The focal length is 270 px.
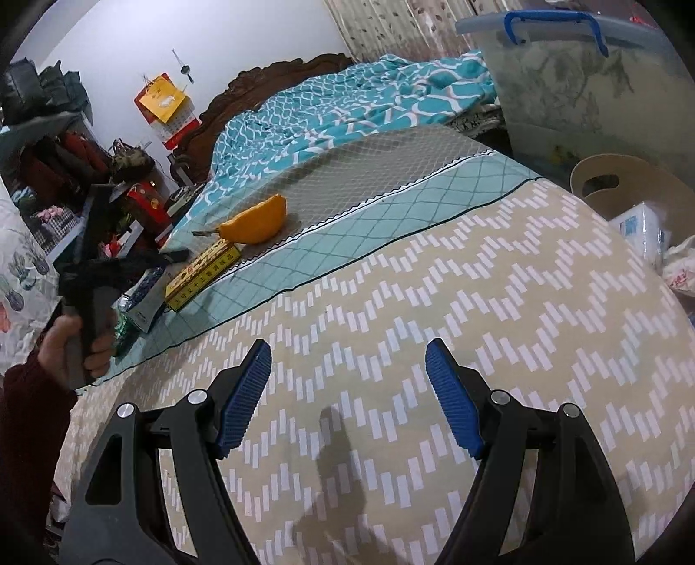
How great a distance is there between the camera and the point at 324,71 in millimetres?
1775

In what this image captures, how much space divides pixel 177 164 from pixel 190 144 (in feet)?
0.684

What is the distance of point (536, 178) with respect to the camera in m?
0.186

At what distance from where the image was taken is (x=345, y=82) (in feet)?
5.153

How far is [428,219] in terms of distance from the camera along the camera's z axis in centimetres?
21.5

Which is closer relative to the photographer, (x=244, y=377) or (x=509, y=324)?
(x=244, y=377)

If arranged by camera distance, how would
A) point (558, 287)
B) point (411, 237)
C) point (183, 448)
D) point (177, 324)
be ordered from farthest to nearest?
point (177, 324) > point (411, 237) > point (558, 287) > point (183, 448)

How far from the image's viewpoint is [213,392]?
72 millimetres

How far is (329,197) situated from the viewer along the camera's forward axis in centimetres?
33.8

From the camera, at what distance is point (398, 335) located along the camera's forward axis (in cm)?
15.3

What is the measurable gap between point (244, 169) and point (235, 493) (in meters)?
1.117

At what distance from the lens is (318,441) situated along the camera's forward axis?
0.125 m

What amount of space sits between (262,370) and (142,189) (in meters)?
2.380

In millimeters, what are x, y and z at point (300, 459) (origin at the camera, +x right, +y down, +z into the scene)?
(-26, 97, 120)

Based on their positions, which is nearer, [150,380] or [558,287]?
[558,287]

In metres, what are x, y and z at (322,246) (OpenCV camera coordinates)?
(-0.025, -0.032, 0.255)

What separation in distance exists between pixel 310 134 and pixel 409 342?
0.724 metres

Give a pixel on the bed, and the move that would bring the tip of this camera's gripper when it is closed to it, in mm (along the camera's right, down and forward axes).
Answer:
(390, 304), offset (27, -21, 42)
